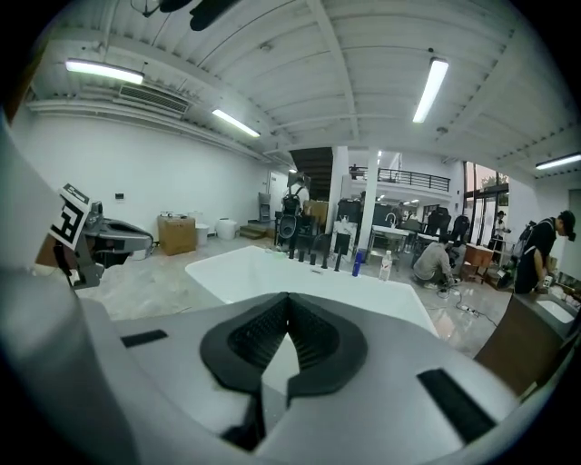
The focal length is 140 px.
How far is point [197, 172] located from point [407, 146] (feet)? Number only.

14.7

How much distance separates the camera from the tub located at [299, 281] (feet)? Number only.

3.3

